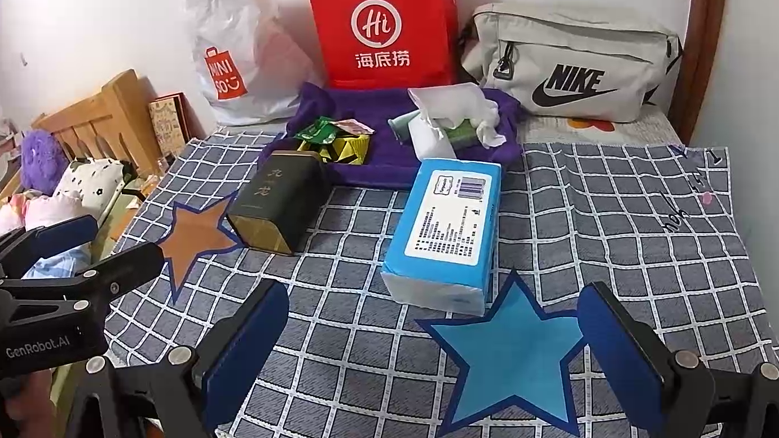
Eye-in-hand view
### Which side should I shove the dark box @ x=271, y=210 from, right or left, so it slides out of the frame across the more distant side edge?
Left

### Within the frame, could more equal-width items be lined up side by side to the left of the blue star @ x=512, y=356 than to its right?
Yes

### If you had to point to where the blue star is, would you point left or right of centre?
Right

